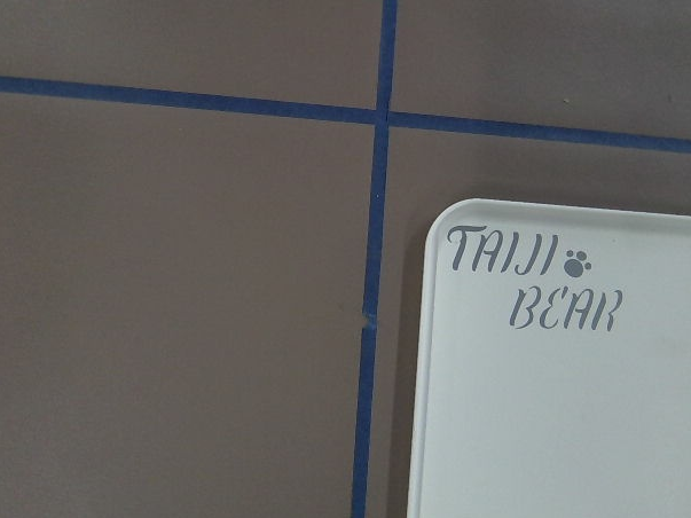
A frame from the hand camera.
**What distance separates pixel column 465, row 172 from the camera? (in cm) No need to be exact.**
36 cm

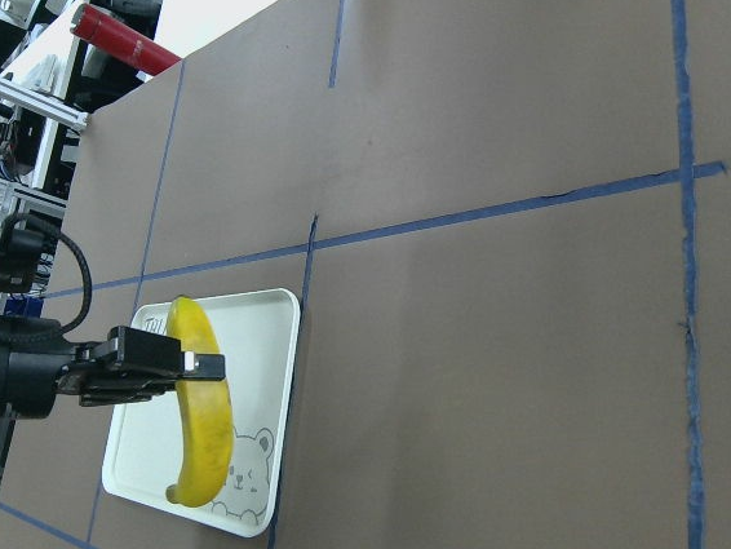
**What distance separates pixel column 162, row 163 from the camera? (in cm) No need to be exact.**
101 cm

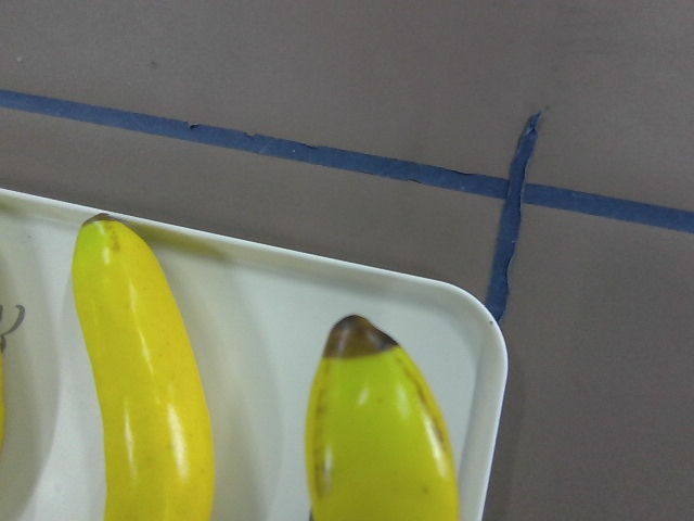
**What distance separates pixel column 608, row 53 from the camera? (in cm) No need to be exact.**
24 cm

